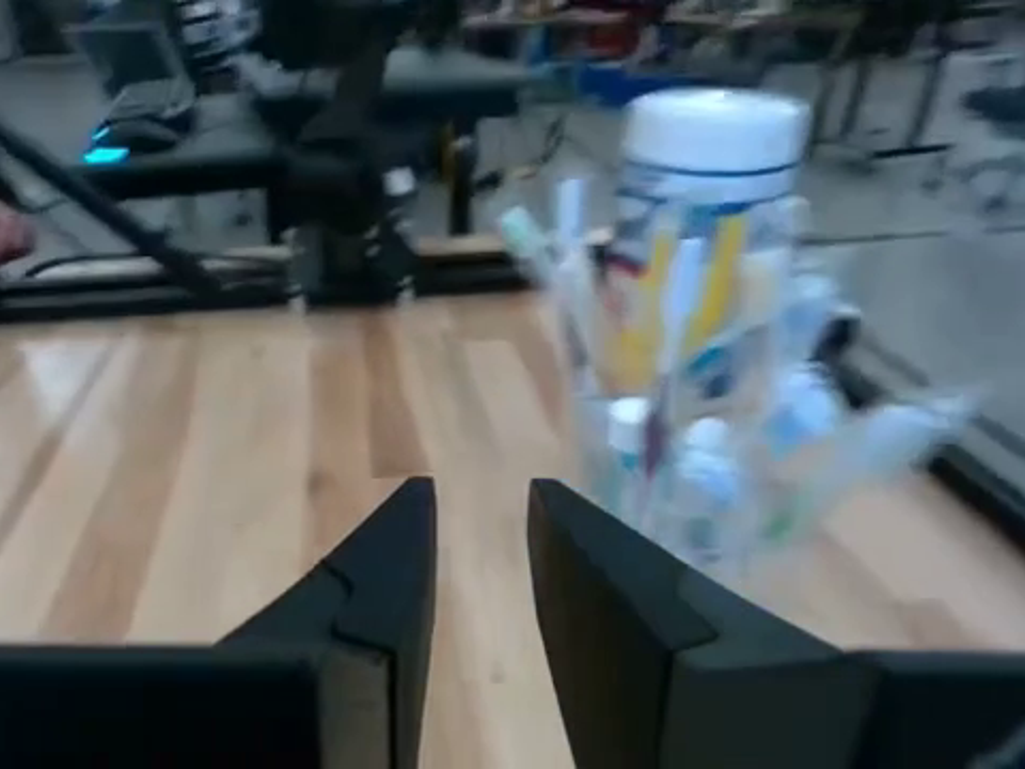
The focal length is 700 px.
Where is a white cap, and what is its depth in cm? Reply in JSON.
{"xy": [699, 129], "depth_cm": 41.1}
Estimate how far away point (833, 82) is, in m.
4.865
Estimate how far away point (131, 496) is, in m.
0.447
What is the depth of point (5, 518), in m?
0.430
